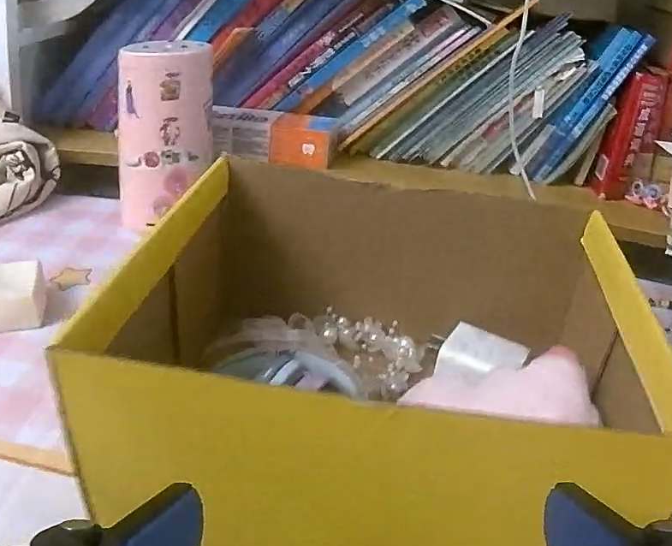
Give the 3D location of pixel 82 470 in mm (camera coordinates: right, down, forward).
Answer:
(-105, 79, 240)

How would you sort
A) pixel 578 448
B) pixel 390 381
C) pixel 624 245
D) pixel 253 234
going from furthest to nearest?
pixel 624 245 → pixel 253 234 → pixel 390 381 → pixel 578 448

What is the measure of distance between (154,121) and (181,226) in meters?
0.217

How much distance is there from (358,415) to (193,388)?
5.4 cm

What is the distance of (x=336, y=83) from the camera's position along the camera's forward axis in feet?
2.075

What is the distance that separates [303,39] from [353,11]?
2.29 inches

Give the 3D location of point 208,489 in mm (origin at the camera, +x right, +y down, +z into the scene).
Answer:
(-49, 81, 228)

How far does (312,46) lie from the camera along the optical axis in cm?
61.8

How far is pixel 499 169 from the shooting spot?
0.652 meters

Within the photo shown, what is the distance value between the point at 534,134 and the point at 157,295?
46.1cm

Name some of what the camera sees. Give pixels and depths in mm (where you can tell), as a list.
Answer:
- pink plush (503, 396): 289 mm
- small white block (482, 353)

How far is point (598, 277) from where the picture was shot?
0.342m

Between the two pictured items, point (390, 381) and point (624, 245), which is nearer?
point (390, 381)

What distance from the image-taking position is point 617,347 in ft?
0.994

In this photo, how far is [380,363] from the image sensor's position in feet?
1.292

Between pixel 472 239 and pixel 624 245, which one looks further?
pixel 624 245

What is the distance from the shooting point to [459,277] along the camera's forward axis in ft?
1.323

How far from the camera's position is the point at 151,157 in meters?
0.519
